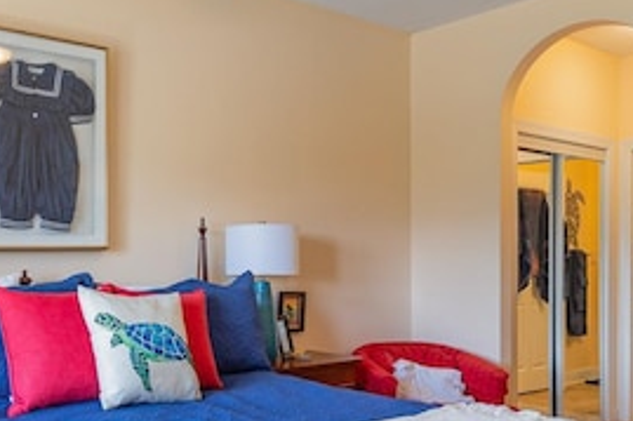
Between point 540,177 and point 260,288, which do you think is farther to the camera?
point 540,177

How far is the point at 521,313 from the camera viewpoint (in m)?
5.44

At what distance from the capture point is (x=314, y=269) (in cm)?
394

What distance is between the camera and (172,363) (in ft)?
6.84

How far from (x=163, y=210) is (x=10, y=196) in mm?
767

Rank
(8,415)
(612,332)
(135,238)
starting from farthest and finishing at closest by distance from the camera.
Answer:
(612,332), (135,238), (8,415)

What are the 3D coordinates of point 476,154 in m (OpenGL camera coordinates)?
(0.89, 0.32, -4.30)

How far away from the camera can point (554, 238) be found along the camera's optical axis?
528 centimetres

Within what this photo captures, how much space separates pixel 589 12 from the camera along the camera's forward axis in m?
3.92

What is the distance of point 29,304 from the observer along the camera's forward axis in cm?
204

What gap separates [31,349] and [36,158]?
3.48 ft

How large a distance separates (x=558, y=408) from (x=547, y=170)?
1.68 m

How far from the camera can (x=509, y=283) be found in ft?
13.9

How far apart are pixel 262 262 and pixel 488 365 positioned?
1.52 m

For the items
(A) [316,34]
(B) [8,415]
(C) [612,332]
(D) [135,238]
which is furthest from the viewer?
(C) [612,332]

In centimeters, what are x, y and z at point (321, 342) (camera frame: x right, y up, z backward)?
(0, -75, -393)

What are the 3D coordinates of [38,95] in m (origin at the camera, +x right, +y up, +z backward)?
(-1.16, 0.48, -2.76)

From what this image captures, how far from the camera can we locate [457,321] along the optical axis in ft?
14.2

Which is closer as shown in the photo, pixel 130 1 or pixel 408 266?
pixel 130 1

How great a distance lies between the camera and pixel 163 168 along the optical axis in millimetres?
3247

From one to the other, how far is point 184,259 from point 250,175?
1.99 ft

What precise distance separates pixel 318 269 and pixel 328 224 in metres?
0.27

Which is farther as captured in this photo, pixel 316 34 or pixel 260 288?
pixel 316 34
